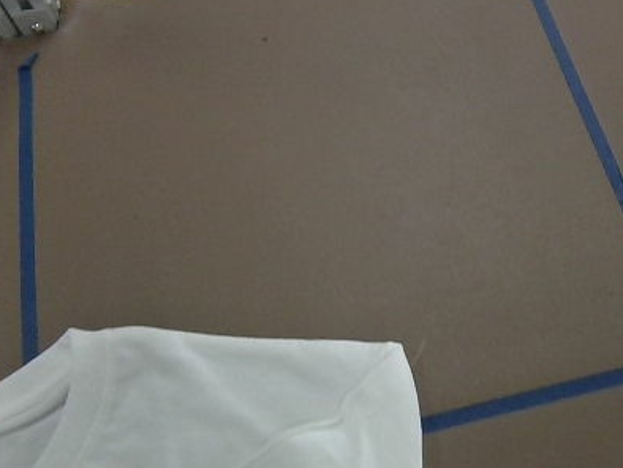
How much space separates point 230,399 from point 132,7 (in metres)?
0.346

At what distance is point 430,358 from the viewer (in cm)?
43.5

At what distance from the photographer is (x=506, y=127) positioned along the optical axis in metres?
0.512

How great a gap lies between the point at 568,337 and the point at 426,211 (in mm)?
125

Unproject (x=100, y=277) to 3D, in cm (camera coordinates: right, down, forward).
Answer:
(-13.8, 2.9, 49.5)

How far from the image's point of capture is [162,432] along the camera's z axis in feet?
1.425

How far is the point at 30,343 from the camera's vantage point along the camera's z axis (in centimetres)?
47.7

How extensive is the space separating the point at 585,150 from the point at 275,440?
0.931ft

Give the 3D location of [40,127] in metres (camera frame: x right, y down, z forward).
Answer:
(-0.198, -0.078, 0.568)

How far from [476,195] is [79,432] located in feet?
0.951

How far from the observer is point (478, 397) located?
418 millimetres

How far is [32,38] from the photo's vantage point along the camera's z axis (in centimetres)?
61.0

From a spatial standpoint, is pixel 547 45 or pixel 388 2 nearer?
pixel 547 45

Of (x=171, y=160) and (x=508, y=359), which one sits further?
(x=171, y=160)

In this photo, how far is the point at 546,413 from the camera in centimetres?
40.7

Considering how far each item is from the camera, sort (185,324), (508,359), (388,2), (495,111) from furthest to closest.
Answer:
(388,2) > (495,111) > (185,324) > (508,359)

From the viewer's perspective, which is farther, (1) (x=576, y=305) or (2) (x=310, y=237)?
(2) (x=310, y=237)

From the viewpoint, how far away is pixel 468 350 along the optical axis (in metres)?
0.433

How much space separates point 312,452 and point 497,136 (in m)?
0.252

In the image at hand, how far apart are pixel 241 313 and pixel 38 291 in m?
0.136

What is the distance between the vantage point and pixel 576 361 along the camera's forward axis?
1.377ft

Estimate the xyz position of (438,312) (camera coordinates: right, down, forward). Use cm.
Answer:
(7.9, 4.9, 44.9)

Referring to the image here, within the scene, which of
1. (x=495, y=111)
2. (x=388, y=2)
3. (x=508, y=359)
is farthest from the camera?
(x=388, y=2)
